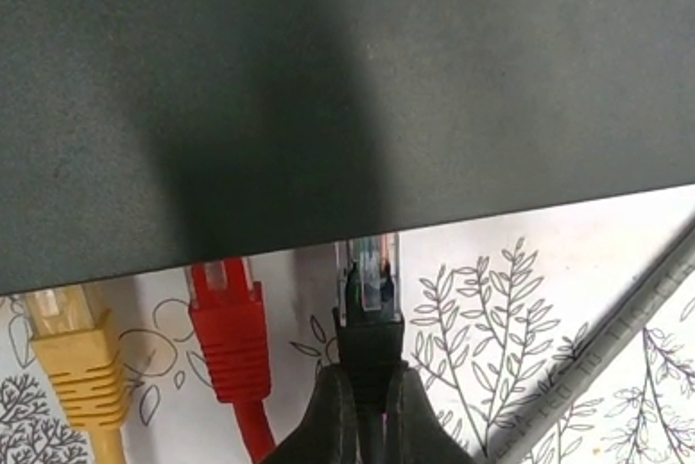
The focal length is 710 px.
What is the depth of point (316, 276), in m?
0.147
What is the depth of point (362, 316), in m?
0.133
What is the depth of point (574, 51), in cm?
10.8
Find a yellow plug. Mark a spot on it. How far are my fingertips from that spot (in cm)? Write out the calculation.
Where the fingertips would meet: at (375, 383), depth ≈ 14.9 cm
Yellow plug: at (72, 343), depth ≈ 12.5 cm
Ahead = object depth − fingertip depth = 12.5 − 14.9 = -2.4 cm
Right of the fingertips ≈ -5.4 cm
Down from the fingertips ≈ -1.0 cm
Straight-line distance = √(ahead² + right² + down²) = √((-2.4)² + (-5.4)² + (-1.0)²) = 6.0 cm
